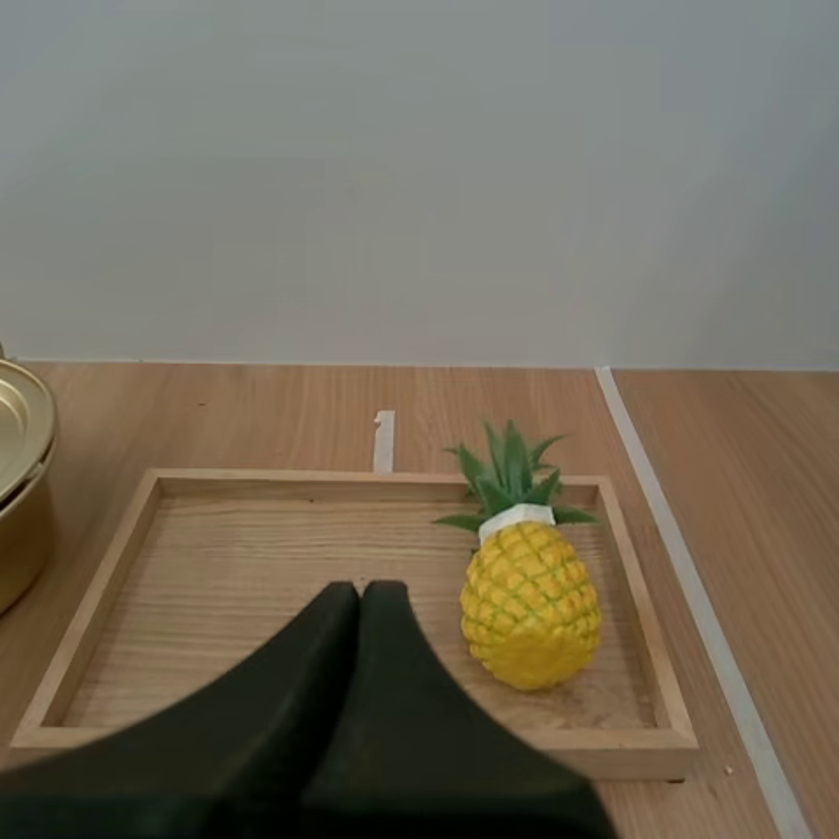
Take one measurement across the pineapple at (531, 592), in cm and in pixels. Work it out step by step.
Actual size ≈ 12.4 cm
Edge pixels: (499, 433), (551, 685)
Apparent size = sqrt((551 - 499)^2 + (685 - 433)^2) = 257 px
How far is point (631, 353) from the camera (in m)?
0.523
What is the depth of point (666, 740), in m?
0.262
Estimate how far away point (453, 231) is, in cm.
45.9
